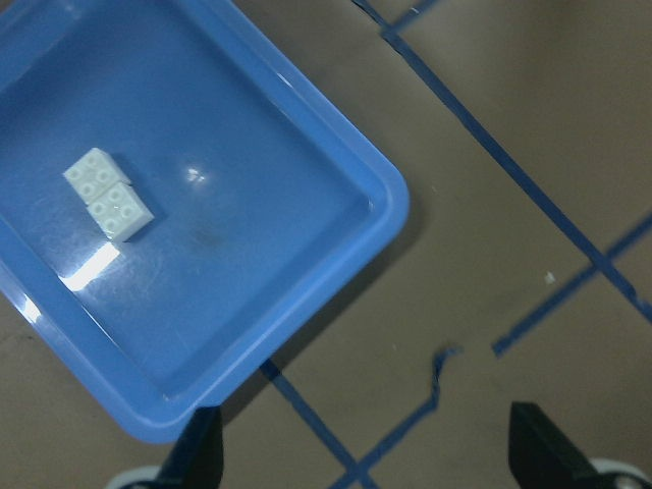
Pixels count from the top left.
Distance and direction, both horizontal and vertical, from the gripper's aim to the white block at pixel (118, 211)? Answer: 0.168 meters left, 0.061 meters up
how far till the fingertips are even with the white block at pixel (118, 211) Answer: 0.200 meters
